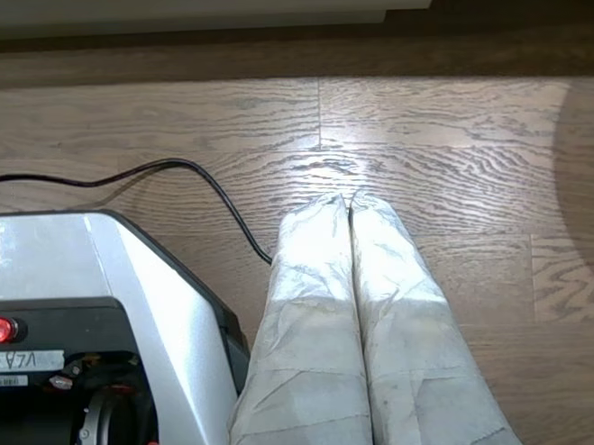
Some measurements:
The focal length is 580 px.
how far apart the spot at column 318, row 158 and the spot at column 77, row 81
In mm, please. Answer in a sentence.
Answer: Measured in 3D, the distance from the spot at column 318, row 158 to the spot at column 77, row 81 is 392 mm.
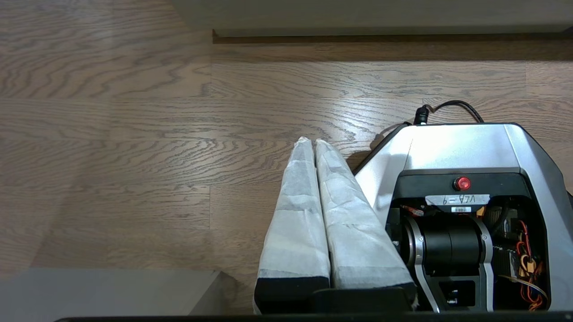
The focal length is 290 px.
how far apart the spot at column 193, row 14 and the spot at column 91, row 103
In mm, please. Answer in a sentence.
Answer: Measured in 3D, the distance from the spot at column 193, row 14 to the spot at column 91, row 103 is 433 mm.
